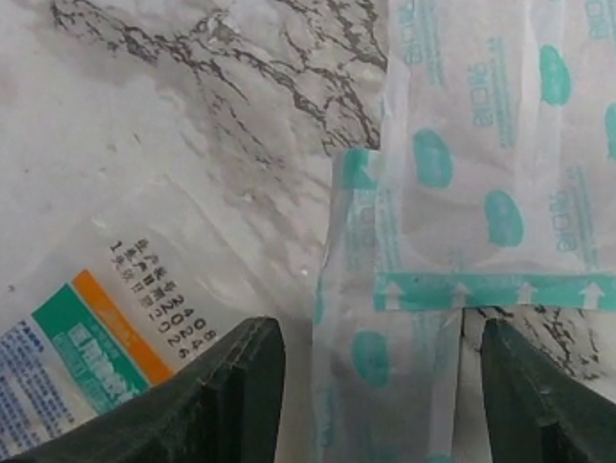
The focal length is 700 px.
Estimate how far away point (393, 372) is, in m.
0.15
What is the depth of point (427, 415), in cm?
15.3
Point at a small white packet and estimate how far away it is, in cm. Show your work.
Pixel: (386, 365)
Edges: (312, 350), (458, 358)
Size in pixels = sqrt((458 - 312)**2 + (358 - 350)**2) = 146 px
Physical size ~ 3.2 cm
Depth = focal length * physical size / size in pixels = 700 * 3.2 / 146 = 15.3 cm
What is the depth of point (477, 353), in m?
0.16
